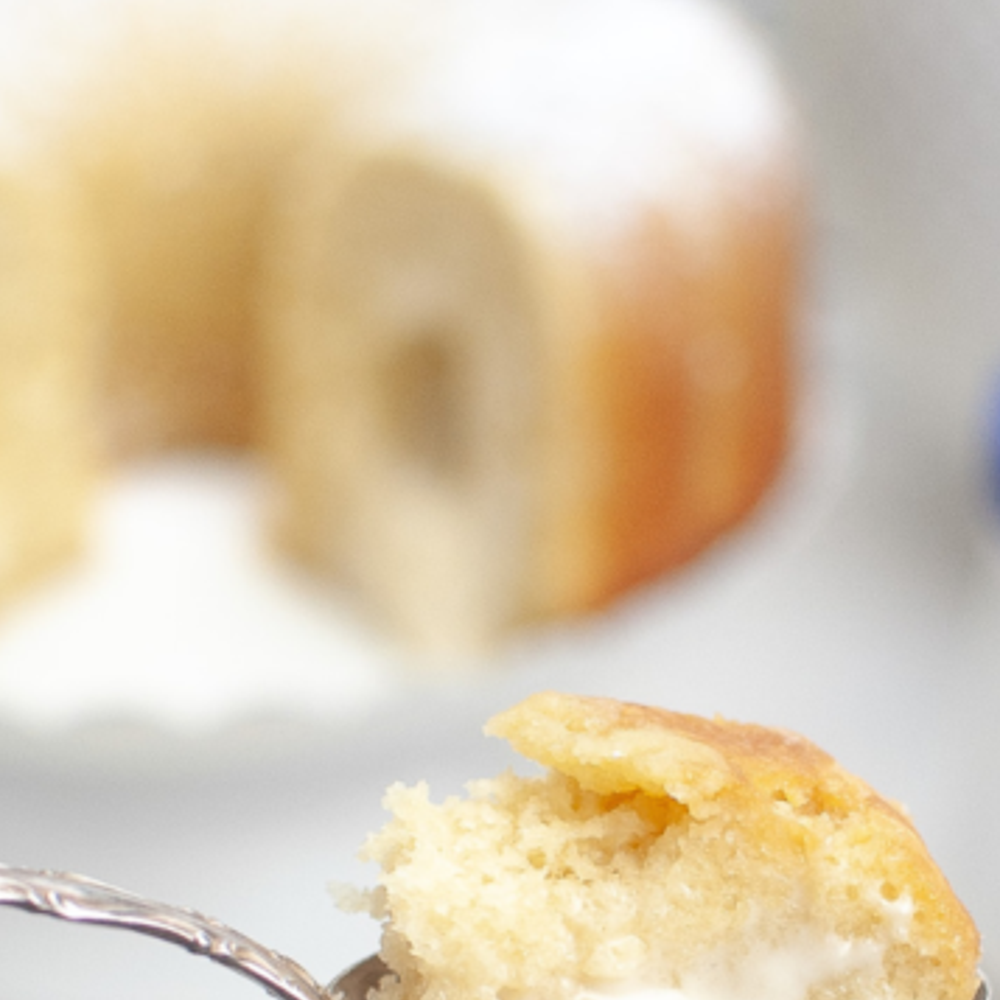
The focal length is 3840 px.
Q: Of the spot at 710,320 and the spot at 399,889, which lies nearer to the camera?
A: The spot at 399,889 is nearer.
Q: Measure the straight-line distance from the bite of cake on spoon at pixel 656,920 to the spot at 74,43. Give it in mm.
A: It's about 305 millimeters.
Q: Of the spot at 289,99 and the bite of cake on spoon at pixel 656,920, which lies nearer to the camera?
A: It's the bite of cake on spoon at pixel 656,920.
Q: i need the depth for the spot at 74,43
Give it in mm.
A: It's roughly 602 millimeters from the lens.
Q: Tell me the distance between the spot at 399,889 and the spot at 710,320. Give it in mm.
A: About 243 millimeters apart.
